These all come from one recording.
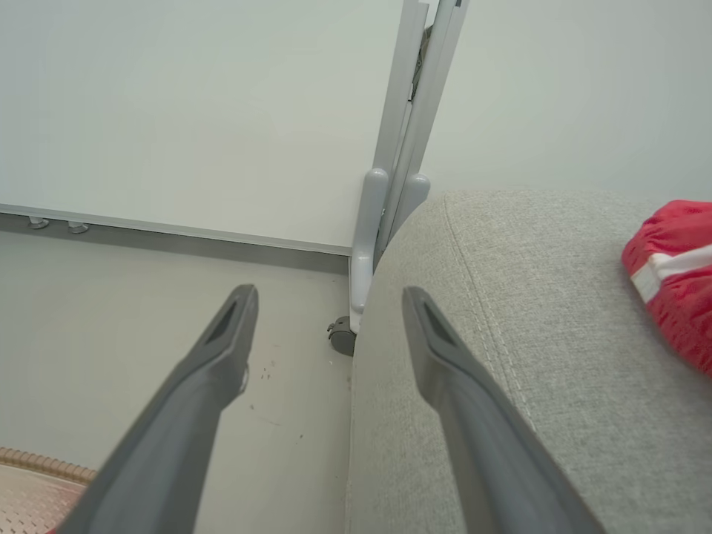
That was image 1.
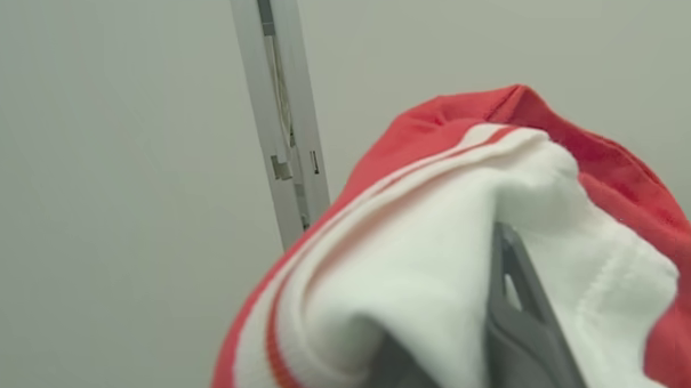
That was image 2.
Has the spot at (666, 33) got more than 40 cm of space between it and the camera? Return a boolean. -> True
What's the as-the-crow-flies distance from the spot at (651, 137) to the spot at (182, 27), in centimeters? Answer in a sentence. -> I'd say 80.0 cm.
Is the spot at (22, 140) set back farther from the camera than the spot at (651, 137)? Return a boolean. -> False
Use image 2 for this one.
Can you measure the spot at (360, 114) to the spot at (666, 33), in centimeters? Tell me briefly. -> Looks like 57.1 cm.
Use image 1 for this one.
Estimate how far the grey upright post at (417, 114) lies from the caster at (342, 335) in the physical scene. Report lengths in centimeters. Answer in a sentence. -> The distance is about 35.4 cm.
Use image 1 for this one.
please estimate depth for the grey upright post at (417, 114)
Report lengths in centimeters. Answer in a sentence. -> The camera is 55.6 cm from the grey upright post at (417, 114).
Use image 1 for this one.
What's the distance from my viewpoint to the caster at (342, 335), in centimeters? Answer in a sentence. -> I'd estimate 56.5 cm.
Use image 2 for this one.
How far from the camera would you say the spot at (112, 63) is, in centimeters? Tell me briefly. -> About 79.3 cm from the camera.
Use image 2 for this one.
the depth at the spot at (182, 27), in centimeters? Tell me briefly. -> About 79.6 cm from the camera.
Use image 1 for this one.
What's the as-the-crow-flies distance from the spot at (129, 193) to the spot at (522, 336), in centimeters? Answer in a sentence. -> I get 67.0 cm.
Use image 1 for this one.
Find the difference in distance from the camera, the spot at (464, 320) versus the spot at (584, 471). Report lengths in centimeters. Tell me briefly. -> 7.8 cm more distance.
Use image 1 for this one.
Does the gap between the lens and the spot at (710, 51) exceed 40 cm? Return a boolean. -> True
